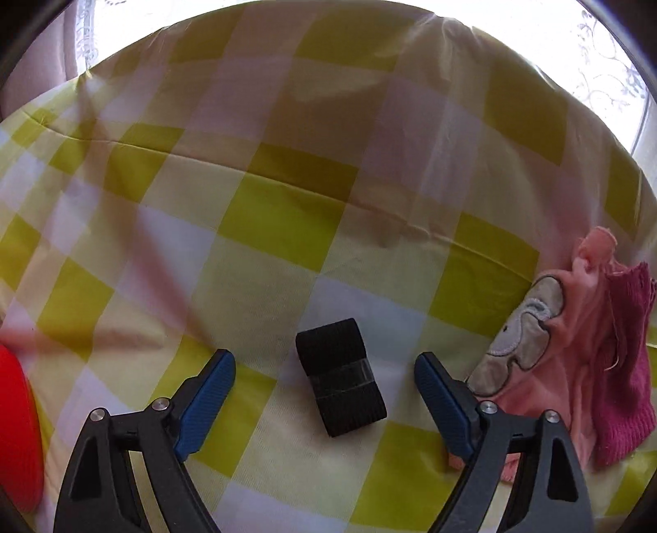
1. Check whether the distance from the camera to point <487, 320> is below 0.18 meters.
Yes.
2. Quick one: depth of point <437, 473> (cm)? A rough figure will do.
Roughly 9 centimeters.
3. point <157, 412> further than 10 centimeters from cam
No.
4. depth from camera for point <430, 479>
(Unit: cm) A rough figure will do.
Roughly 9 centimeters.
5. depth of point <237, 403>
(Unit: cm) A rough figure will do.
Roughly 11 centimeters.
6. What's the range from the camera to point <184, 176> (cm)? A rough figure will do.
Roughly 13 centimeters.
